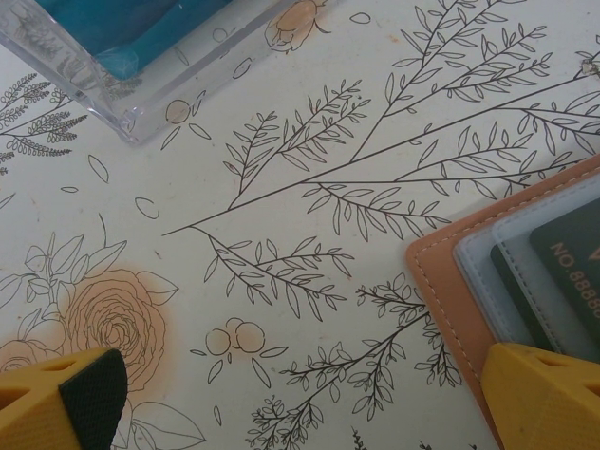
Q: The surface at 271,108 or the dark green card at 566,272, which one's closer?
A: That would be the dark green card at 566,272.
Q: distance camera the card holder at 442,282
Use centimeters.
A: The camera is 10.1 centimeters from the card holder at 442,282.
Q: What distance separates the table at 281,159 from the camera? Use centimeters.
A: I'd estimate 11.5 centimeters.
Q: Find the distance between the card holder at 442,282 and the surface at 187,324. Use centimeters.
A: Estimated: 7.7 centimeters.
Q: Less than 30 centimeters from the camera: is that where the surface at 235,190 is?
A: yes
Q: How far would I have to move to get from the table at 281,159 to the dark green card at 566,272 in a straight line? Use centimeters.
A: approx 8.0 centimeters
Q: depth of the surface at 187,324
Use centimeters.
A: 11.7 centimeters from the camera.
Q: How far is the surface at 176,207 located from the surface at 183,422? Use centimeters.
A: Somewhere around 6.8 centimeters.
